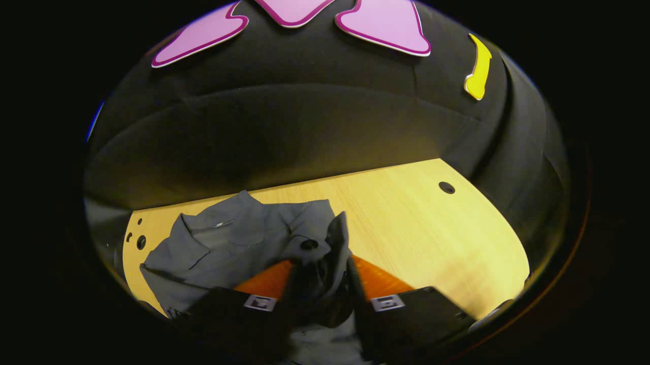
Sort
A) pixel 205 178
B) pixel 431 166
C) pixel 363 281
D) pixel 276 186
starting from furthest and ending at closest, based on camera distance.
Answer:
pixel 431 166, pixel 276 186, pixel 205 178, pixel 363 281

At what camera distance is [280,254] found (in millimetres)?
230

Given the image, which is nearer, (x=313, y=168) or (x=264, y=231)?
(x=264, y=231)

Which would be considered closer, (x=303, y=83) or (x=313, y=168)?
(x=303, y=83)

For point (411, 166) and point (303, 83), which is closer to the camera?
point (303, 83)

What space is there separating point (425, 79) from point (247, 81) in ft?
0.819

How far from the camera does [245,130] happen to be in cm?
18.4

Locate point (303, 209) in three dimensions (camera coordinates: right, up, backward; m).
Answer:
(-0.042, -0.051, -0.312)

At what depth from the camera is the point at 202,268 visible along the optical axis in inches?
7.57

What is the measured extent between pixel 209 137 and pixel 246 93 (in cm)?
8.5

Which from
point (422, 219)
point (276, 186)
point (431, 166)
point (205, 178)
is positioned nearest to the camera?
point (205, 178)

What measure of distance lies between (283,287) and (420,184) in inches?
15.42

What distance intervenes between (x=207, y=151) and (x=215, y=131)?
43 millimetres

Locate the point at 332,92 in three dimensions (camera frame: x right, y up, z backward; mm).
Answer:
(10, 133, -172)

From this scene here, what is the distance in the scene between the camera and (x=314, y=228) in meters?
0.273

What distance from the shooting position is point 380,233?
10.55 inches

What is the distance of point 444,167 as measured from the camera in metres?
0.421

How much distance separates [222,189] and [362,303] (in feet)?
1.084

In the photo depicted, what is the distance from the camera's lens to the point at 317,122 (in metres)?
0.214

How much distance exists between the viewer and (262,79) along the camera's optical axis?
0.426 ft

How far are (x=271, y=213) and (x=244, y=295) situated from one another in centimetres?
24.8

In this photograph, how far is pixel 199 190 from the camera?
26.5cm

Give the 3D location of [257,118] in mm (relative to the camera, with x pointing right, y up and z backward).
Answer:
(-84, 96, -175)
